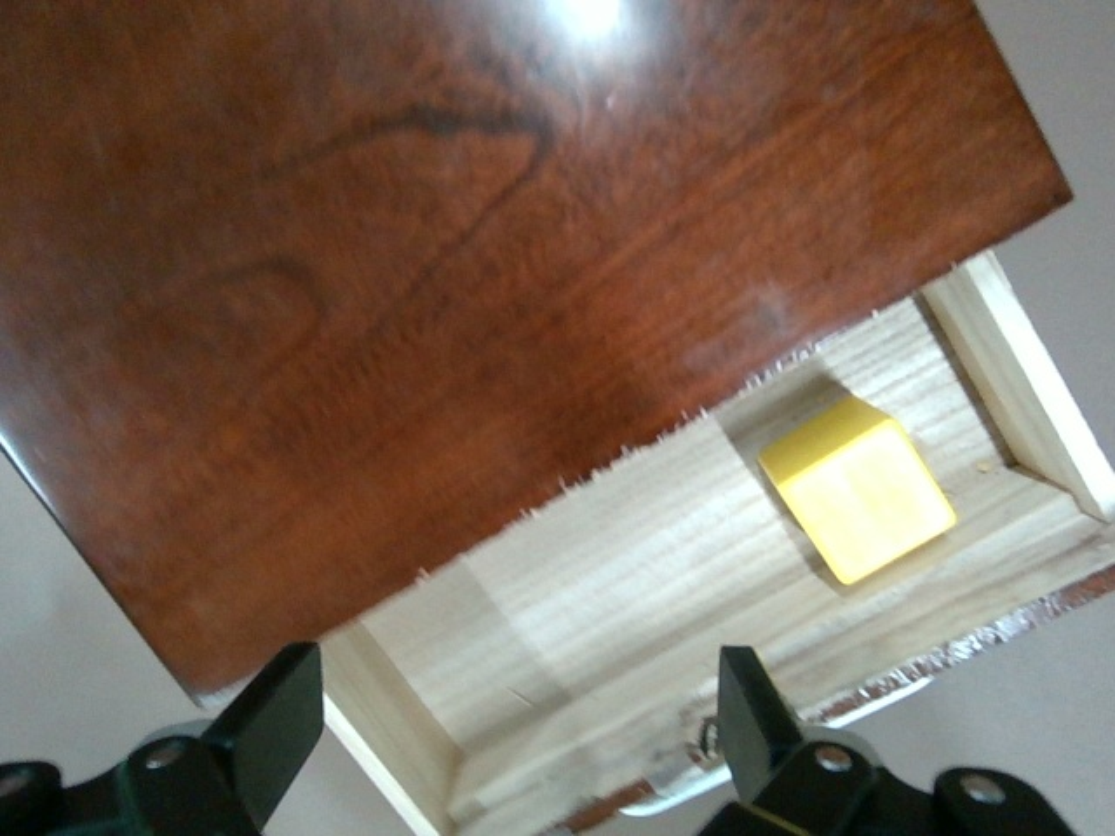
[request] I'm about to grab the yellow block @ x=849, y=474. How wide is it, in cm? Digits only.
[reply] 5
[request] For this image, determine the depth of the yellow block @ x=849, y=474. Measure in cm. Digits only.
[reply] 25
